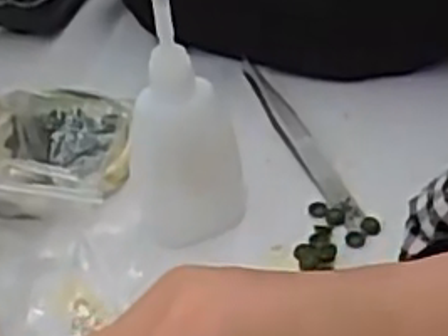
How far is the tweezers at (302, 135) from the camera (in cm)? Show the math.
Edge pixels: (244, 60), (357, 226)
Physical size parallel to the image plane ≈ 9.1 cm
Apparent size = sqrt((357 - 244)^2 + (226 - 60)^2) = 201 px
Focal length ≈ 970 px
Depth = focal length * physical size / apparent size = 970 * 9.1 / 201 = 43.9 cm
